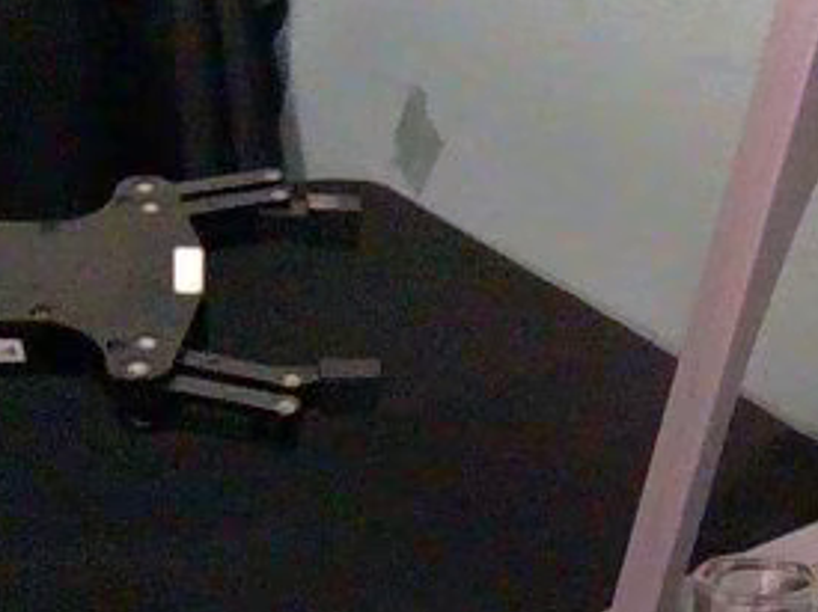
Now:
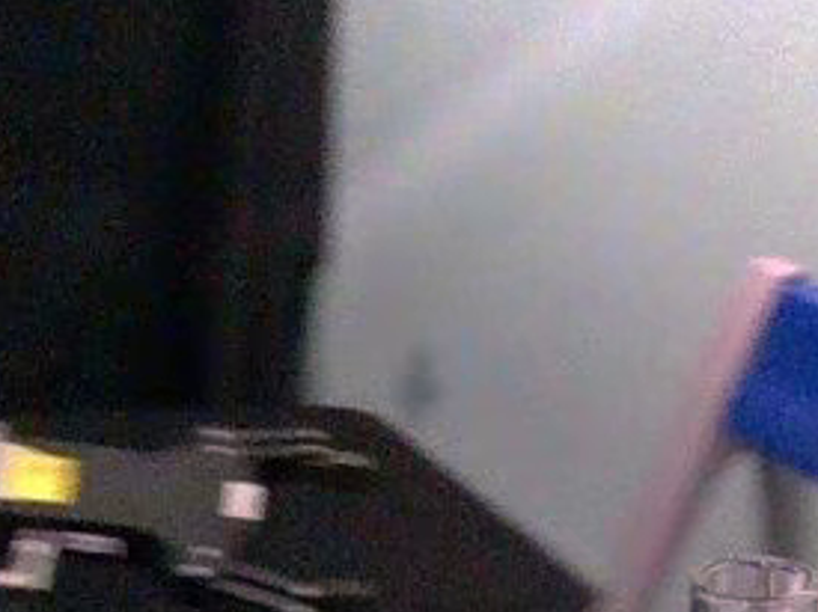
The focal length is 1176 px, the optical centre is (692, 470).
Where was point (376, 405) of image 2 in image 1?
[370, 171]
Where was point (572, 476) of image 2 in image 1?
[609, 215]
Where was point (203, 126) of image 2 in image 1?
out of view
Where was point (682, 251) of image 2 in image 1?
out of view
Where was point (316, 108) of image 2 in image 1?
out of view
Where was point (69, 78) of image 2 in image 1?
out of view
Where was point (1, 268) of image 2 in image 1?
out of view
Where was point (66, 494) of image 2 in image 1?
out of view
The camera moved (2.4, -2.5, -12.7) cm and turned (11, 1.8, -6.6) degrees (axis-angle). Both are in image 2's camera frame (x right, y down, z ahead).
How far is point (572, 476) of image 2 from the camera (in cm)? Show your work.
Same point in image 1: (609, 215)
Lens distortion: small
Without the rotation = (609, 215) rotated by (-11, -1.8, 6.6) degrees = (591, 434)
Disparity in y = 434 − 476 = -42 px
Pixels from centre = 434 − 470 = -36 px
Depth = (focal length × move down − pixels from centre × move ahead) / disparity = (1176 × (-2.5) − (-36) × (-12.7)) / (-42) = (-2940 − 457.2) / (-42) = -3397.2 / (-42) = 80.9 cm
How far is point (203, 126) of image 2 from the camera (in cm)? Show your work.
Same point in image 1: out of view, so can't triangulate
Estimated depth ≈ 101.6 cm
